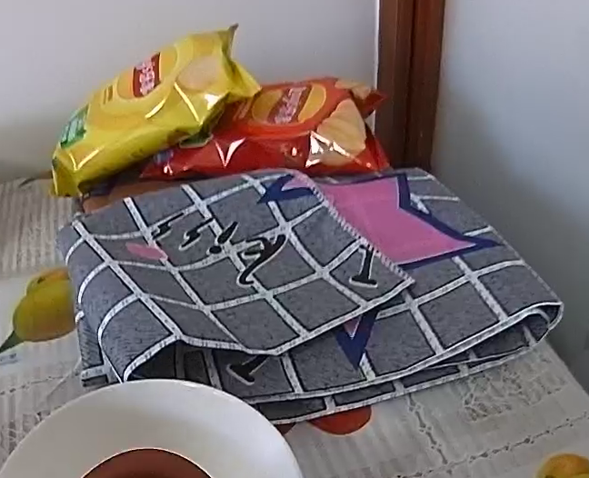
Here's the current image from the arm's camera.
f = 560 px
(1) i need the depth for the point at (567,475)
[cm]
Solution: Roughly 24.5 cm.
(2) the depth at the point at (9,426), in cm?
Solution: Roughly 26.8 cm.
(3) Which of these two is further from the camera: the point at (345,460), the point at (109,144)?
Solution: The point at (109,144).
